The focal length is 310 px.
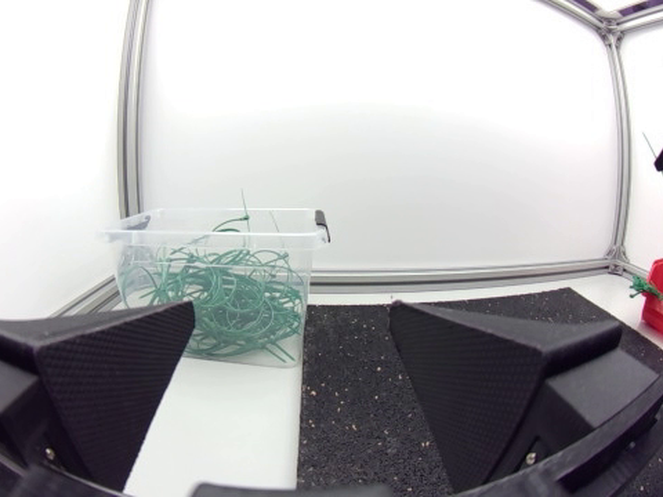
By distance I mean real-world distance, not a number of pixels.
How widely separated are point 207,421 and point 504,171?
0.72 m

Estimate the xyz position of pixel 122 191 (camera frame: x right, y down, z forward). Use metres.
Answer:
(-0.418, -0.111, 0.520)

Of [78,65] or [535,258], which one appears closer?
[78,65]

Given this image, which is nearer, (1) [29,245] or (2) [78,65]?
(1) [29,245]

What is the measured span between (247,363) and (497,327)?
0.36m

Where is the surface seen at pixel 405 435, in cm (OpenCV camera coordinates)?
(7.4, 17.5, 25.1)

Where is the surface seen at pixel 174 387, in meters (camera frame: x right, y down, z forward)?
(-0.172, 0.163, 0.299)

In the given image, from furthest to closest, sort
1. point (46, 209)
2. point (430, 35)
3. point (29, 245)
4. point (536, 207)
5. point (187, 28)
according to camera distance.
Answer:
point (536, 207) → point (430, 35) → point (187, 28) → point (46, 209) → point (29, 245)

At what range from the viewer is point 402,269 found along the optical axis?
2.131ft

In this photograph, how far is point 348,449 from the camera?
0.770ft

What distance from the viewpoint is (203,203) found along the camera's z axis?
59.3 centimetres

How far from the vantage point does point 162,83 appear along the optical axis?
20.17 inches

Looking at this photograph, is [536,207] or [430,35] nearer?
[430,35]

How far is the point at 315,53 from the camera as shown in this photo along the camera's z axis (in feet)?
1.74

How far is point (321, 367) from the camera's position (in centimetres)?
35.4

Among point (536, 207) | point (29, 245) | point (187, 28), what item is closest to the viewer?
point (29, 245)

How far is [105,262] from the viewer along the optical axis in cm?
48.3

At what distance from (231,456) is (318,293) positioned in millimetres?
401

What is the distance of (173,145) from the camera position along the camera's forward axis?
553 millimetres

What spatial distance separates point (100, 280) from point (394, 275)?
0.57 metres

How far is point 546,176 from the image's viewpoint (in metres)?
0.64

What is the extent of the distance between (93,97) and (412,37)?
0.64m

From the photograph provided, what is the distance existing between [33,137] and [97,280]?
0.944 feet
